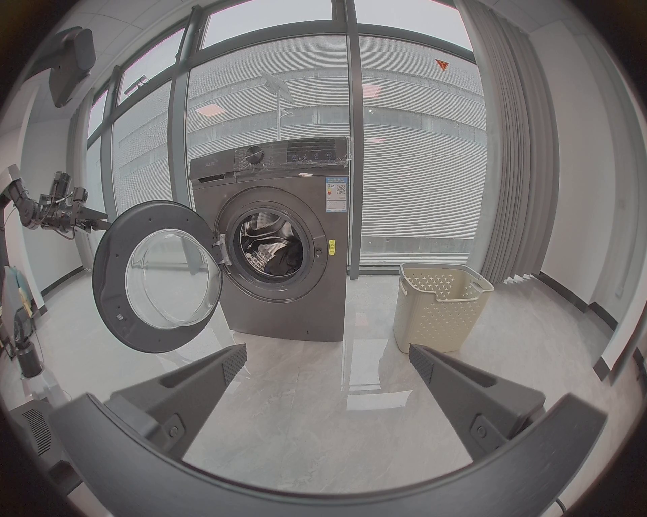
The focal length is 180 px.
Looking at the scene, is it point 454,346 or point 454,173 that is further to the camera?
point 454,173

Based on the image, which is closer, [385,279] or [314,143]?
[314,143]

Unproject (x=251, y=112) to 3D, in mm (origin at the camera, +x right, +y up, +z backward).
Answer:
(-550, 1097, -1028)

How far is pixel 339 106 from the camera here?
3.294ft

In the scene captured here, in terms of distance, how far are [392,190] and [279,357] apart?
1220 mm

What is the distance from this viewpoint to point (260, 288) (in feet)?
2.262

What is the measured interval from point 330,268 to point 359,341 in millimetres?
423

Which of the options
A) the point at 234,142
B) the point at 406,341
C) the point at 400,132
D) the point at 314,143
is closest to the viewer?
the point at 314,143

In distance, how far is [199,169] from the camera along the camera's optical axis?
0.512 metres

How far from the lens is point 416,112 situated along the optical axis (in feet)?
2.921

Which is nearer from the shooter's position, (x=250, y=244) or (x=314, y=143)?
(x=314, y=143)

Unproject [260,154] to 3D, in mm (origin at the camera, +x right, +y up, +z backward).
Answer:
(-197, 322, -483)

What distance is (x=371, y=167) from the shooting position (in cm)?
108.4

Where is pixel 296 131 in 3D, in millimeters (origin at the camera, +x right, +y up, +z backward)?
(-200, 909, -1090)

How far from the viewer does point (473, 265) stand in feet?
3.823

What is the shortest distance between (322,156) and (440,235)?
1.217m

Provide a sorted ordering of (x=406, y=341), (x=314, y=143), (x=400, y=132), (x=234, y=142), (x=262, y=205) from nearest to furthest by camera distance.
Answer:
(x=314, y=143) → (x=262, y=205) → (x=406, y=341) → (x=400, y=132) → (x=234, y=142)

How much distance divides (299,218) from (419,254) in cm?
114.9

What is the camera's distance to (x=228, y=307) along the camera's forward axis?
751 millimetres

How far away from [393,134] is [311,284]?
1101 millimetres

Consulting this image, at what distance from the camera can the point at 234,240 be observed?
62.7 centimetres

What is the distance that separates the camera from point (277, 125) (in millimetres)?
1069

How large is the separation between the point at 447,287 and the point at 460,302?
10.22 inches
